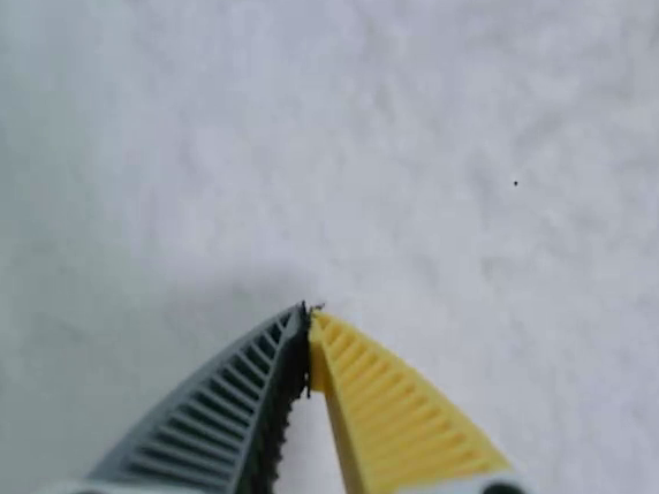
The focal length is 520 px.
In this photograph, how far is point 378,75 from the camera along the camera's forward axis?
14.4 cm

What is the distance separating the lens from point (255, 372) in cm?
10.3

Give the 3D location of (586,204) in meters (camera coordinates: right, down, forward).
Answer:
(0.069, -0.011, 0.137)

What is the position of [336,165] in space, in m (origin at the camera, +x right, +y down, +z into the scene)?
(0.002, -0.022, 0.142)

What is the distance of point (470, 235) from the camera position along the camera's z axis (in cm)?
13.8

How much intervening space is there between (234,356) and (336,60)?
8.6 centimetres

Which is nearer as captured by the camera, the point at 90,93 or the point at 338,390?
the point at 338,390

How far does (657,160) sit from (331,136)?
88mm

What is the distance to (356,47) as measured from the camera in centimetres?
14.5

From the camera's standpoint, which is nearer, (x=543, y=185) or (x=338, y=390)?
(x=338, y=390)

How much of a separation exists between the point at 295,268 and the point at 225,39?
0.068 metres

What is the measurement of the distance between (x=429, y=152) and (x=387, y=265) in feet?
0.108

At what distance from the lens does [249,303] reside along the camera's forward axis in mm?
140

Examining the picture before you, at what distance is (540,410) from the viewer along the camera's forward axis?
0.436ft

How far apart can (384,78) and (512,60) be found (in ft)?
0.117

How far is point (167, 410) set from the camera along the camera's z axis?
92mm

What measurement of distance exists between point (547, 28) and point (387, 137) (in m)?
0.054

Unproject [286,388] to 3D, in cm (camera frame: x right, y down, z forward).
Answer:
(-0.9, 2.9, 10.8)

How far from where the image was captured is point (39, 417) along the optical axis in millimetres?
140

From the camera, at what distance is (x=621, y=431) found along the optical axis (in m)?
0.131

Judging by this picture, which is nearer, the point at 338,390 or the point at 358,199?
the point at 338,390
